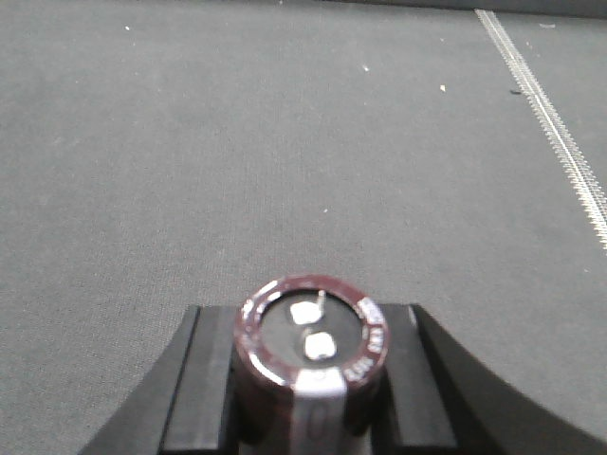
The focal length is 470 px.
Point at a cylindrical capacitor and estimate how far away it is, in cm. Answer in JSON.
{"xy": [310, 336], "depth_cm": 8.9}
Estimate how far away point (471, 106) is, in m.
0.532
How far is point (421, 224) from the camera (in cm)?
41.3
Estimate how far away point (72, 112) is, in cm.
47.8
